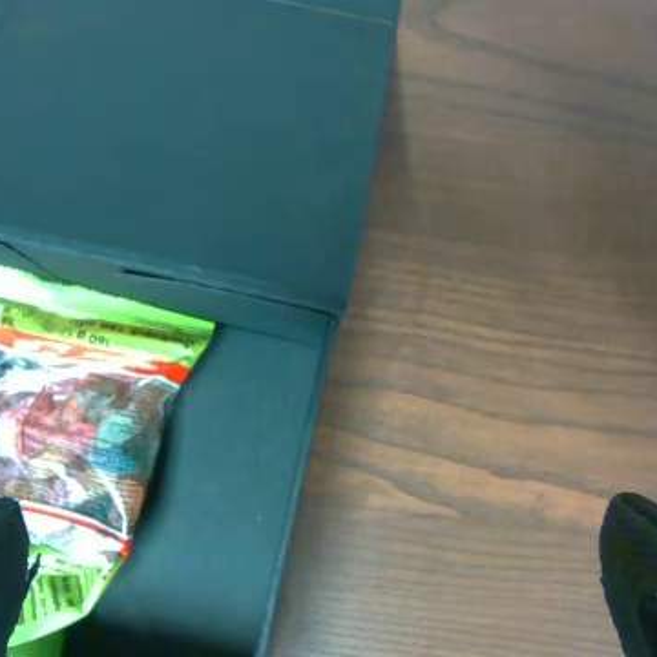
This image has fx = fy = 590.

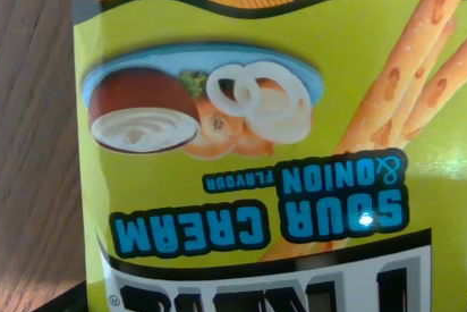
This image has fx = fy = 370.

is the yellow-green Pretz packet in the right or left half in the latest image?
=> Right.
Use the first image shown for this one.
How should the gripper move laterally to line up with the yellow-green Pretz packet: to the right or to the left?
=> Left.
